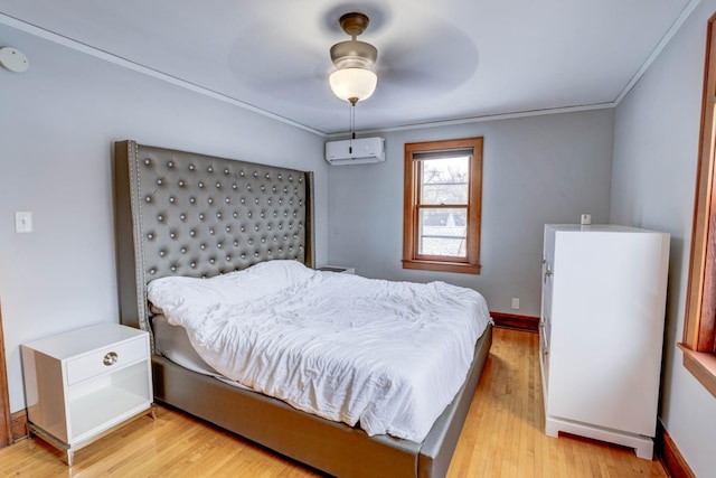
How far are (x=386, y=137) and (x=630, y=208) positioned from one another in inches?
96.0

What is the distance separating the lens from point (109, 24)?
180cm

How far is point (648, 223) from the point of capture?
85.4 inches

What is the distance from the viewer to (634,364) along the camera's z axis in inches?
69.8

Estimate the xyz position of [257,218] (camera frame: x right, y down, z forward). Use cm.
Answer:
(-92, -19, 316)

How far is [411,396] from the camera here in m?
1.41

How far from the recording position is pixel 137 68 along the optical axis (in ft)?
7.53

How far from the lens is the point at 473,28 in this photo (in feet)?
6.02

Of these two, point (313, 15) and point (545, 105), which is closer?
point (313, 15)

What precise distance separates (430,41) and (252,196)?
1917mm

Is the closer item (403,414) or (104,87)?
(403,414)

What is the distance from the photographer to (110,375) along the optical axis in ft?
7.07

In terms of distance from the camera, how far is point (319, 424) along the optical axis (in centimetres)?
158

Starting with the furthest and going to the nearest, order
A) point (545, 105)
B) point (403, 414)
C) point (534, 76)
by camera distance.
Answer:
point (545, 105) > point (534, 76) > point (403, 414)

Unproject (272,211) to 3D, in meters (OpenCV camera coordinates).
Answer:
(-0.83, -0.27, 3.31)

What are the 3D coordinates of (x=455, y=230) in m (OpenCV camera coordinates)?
(1.10, -0.10, 3.85)

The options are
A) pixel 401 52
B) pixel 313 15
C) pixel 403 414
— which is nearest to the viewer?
pixel 403 414

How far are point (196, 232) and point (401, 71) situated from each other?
1.91 metres

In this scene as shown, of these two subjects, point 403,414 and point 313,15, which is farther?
point 313,15

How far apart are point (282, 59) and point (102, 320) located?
204 cm

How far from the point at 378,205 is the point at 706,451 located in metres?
3.23

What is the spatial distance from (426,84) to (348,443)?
242cm

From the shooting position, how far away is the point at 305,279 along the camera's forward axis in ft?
10.4
